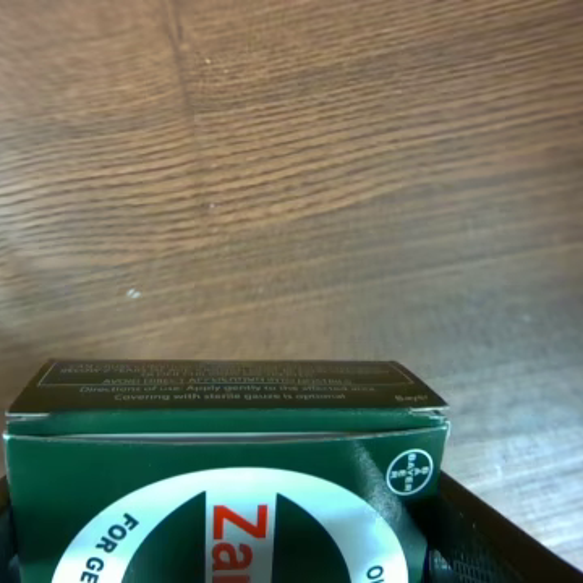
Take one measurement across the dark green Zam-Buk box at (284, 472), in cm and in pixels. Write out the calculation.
True size ≈ 6.0 cm
Opposite edges: (8, 472), (438, 472)
Size in the image = 438 - 8 = 430 px
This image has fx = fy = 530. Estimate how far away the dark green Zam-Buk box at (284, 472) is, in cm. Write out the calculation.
Distance from the camera = focal length * true size / size in the image = 530 * 6.0 / 430 = 7.4 cm
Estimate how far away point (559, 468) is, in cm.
21.5
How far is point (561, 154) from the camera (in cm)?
19.9
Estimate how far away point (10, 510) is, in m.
0.072
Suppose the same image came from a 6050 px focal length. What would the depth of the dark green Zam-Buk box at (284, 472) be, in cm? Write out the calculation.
Distance from the camera = focal length * true size / size in the image = 6050 * 6.0 / 430 = 84.4 cm
